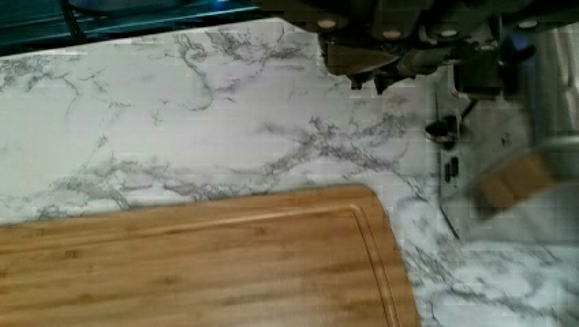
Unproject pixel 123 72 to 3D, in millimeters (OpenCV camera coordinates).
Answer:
(-177, -89, 434)

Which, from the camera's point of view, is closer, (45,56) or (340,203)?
(340,203)

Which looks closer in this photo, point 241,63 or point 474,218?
point 474,218

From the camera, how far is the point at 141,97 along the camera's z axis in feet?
1.39

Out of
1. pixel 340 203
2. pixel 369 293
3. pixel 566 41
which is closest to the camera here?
pixel 566 41

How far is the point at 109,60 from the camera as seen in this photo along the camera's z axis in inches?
17.31

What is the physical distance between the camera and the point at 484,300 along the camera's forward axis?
1.154 feet

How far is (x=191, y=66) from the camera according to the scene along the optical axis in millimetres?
435

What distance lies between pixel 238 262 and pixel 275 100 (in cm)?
16.4

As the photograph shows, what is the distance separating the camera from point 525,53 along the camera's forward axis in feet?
0.79

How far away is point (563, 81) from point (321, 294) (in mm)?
226

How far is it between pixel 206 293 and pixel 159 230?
6.8 cm

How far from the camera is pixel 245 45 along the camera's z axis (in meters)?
0.44

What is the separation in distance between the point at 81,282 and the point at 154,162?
119mm

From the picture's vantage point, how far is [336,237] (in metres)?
0.35

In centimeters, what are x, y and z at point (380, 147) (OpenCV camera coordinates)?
(8.0, -1.1, 40.1)

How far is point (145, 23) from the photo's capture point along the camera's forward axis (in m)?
0.45

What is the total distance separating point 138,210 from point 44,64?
20.4 centimetres

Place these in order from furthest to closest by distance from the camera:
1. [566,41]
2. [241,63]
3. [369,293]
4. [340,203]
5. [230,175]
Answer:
[241,63] > [230,175] > [340,203] > [369,293] > [566,41]

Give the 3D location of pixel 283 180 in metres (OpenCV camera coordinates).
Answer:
(-0.012, 0.020, 0.392)

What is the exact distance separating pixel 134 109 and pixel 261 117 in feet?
0.42

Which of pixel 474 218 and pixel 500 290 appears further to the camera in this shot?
pixel 500 290

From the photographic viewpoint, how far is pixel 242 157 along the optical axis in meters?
0.40
